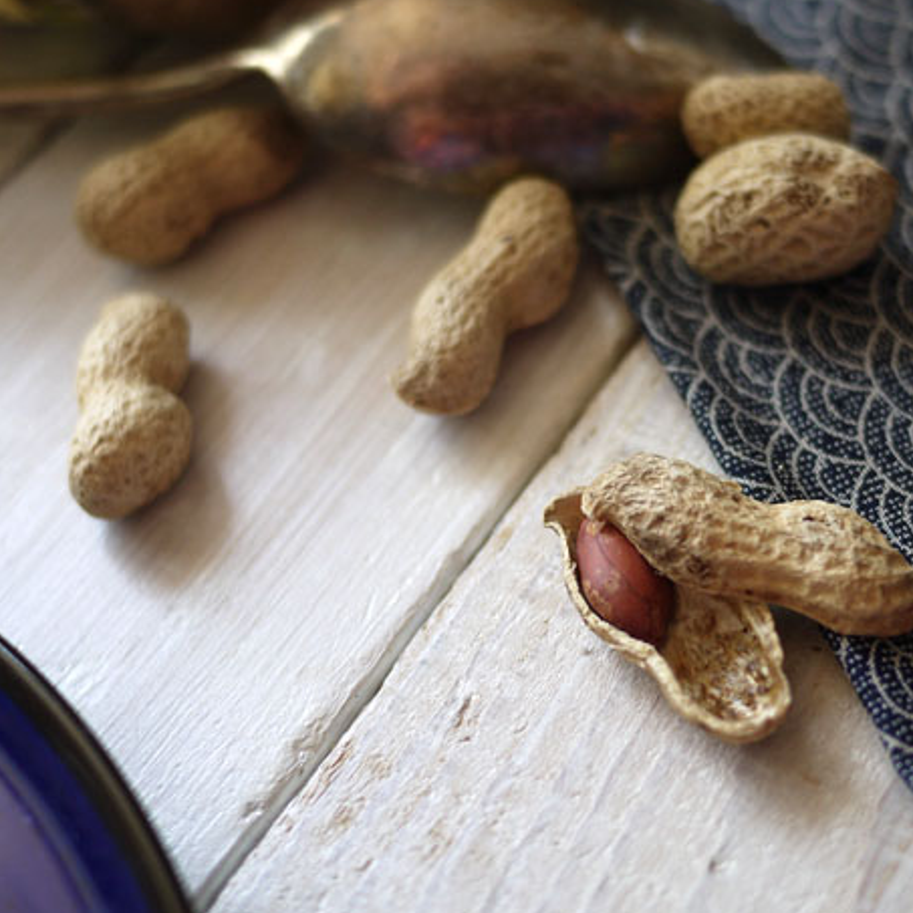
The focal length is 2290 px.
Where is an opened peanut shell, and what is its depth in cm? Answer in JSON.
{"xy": [696, 647], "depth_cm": 25.9}
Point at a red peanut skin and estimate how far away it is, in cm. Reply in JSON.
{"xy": [623, 583], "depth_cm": 25.7}
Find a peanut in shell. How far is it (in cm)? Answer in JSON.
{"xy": [758, 545], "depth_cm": 25.6}
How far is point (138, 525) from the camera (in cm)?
27.8
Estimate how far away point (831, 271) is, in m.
0.286
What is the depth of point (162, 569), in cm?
27.4
